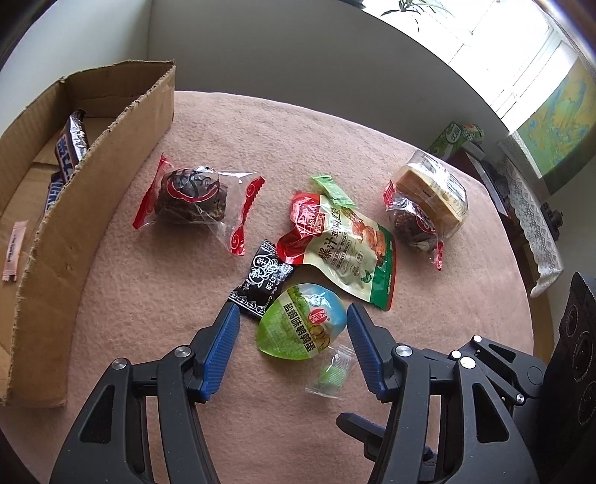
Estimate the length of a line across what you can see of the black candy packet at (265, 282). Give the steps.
Actual size ≈ 2.1 cm
Opposite edges: (249, 272), (280, 291)
Size in pixels = √((280 − 249)² + (291 − 272)²) = 36 px
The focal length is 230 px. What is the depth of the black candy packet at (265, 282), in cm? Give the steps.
Distance from the camera = focal length × actual size ÷ size in pixels = 230 × 2.1 ÷ 36 = 13.4 cm
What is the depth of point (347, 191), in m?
0.20
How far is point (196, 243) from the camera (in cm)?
13.2
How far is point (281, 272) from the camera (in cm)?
13.5
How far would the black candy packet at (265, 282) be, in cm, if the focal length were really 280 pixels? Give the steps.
Distance from the camera = focal length × actual size ÷ size in pixels = 280 × 2.1 ÷ 36 = 16.3 cm
